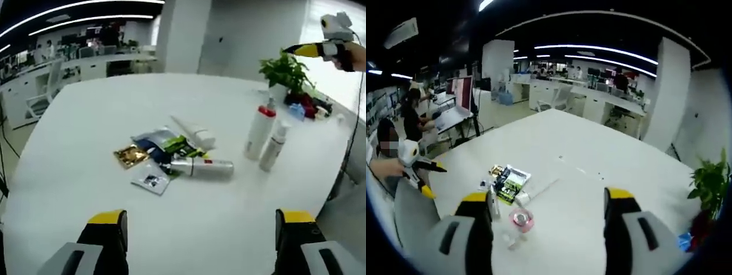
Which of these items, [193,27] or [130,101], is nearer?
[130,101]

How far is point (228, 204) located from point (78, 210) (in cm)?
25.8

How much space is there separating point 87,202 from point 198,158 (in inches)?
8.65

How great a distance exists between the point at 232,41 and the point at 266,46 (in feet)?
2.51

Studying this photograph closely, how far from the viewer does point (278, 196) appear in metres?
0.26

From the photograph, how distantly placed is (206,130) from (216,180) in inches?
5.39

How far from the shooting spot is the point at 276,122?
23.03 inches

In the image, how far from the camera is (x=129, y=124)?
0.43 metres

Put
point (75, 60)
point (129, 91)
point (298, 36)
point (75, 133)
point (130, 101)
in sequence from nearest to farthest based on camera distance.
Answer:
point (75, 133) < point (130, 101) < point (129, 91) < point (298, 36) < point (75, 60)

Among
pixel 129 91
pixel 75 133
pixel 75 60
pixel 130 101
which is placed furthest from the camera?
pixel 75 60

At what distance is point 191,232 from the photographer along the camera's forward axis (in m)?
0.20

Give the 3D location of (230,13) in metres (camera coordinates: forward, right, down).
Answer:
(2.373, 0.903, -2.575)

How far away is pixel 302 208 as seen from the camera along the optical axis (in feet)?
0.76

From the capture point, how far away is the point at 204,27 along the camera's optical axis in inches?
94.03

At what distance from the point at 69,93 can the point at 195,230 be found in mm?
852

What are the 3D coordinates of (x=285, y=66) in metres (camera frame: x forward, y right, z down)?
(0.807, 0.665, -0.489)

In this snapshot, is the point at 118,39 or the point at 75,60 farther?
the point at 118,39

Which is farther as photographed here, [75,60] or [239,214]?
[75,60]

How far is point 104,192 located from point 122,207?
4.8cm

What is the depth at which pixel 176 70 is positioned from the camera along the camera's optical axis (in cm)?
277.1

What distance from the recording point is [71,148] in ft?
1.03

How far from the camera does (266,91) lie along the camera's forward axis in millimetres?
1178

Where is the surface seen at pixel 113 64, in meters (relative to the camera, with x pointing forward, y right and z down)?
(2.827, -1.502, -1.533)
